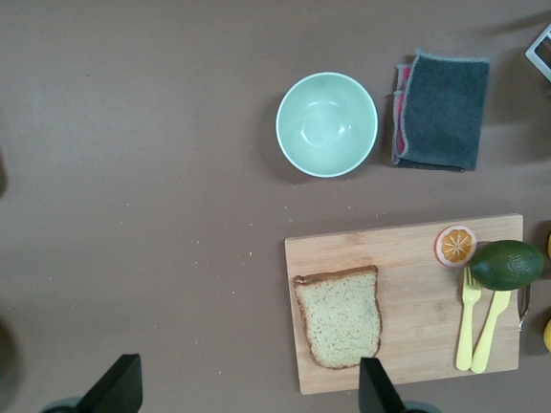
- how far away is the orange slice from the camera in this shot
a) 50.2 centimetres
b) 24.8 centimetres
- a
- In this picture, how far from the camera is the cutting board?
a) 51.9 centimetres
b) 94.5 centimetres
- a
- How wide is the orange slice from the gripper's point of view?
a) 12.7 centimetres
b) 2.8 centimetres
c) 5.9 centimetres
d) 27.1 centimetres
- c
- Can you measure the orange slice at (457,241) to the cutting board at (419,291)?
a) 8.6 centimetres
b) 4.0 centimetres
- a
